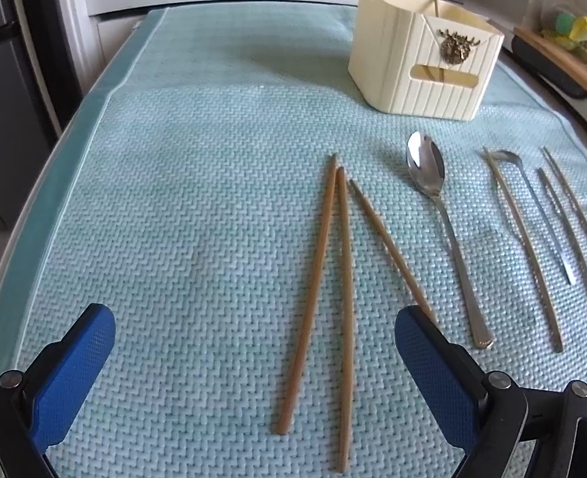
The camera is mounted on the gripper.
- If I drew a straight line from the surface at (456,333) to the surface at (151,262), how long would it be? A rough figure will do. Write numbers in words.
- Twenty-two centimetres.
- Give me the depth of the surface at (398,452). A rough figure will do. Write numbers in words.
- Sixteen centimetres.
- Camera-to-surface at (477,313) range? A rough figure will do. Write numbers in words.
- Twenty-two centimetres.
